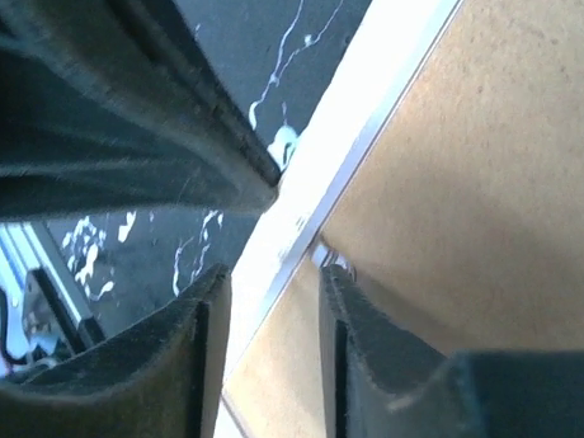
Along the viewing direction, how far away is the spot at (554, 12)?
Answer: approx. 107 mm
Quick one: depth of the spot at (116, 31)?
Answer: approx. 99 mm
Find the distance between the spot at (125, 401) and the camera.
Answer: approx. 69 mm
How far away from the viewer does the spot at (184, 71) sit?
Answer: approx. 122 mm
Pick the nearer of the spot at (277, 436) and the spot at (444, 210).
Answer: the spot at (444, 210)
